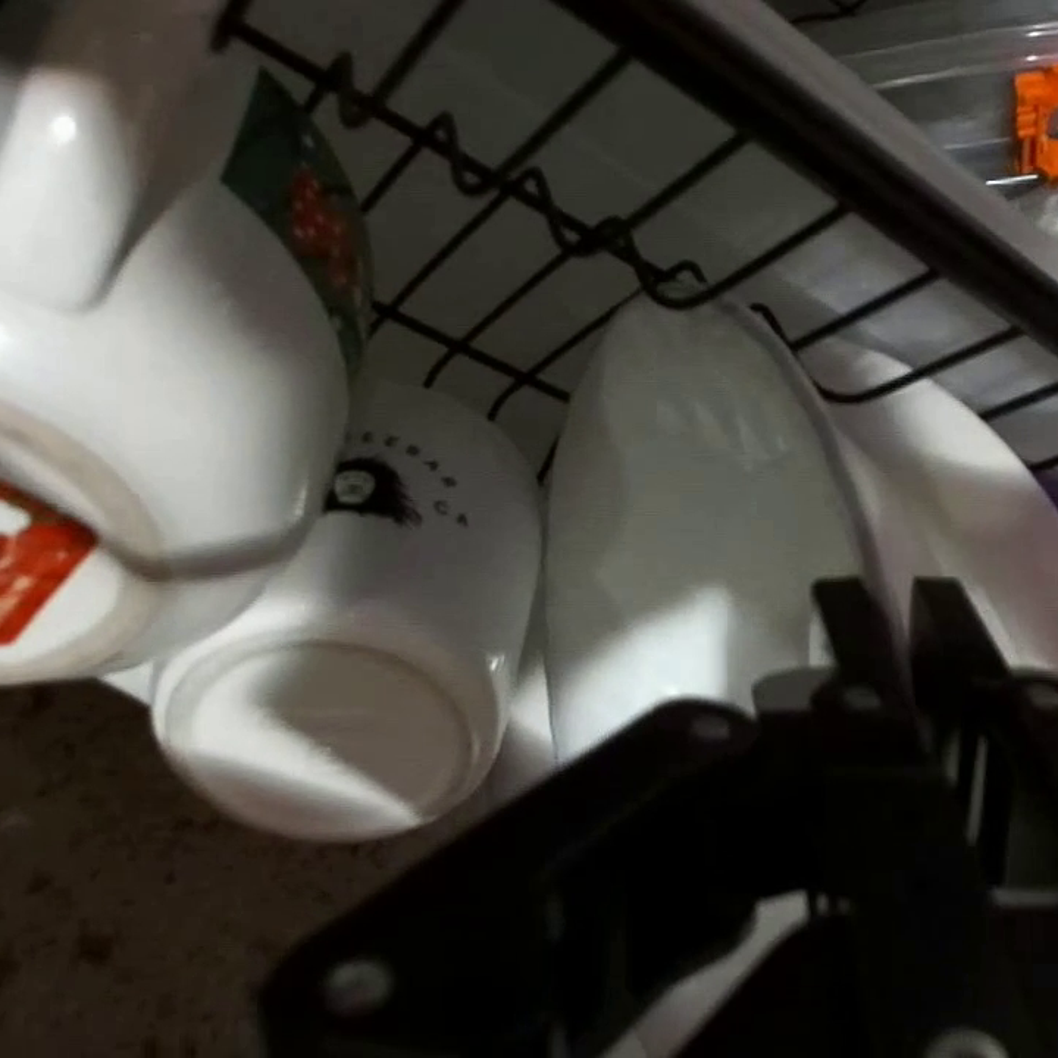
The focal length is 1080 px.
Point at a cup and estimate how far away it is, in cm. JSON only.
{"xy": [331, 707], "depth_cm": 24.1}
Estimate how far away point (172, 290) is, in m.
0.160
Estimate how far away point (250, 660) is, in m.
0.229
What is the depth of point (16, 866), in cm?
29.2
